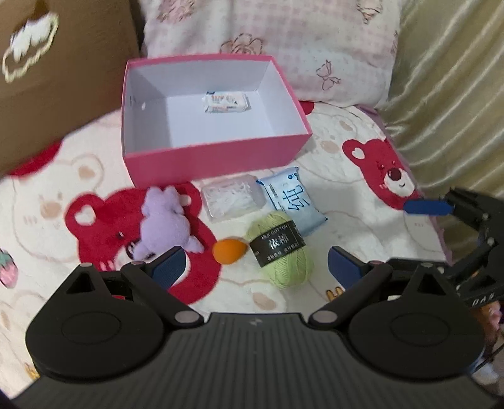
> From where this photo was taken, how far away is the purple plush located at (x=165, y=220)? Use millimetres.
325 mm.
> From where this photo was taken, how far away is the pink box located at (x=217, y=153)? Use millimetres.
331 mm.
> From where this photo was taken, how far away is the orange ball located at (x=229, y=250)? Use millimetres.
343 mm.
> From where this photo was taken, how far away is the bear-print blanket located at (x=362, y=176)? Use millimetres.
495 mm.
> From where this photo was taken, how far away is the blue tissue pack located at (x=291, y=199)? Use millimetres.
412 mm.
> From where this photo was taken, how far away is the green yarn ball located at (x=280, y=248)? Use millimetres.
322 mm.
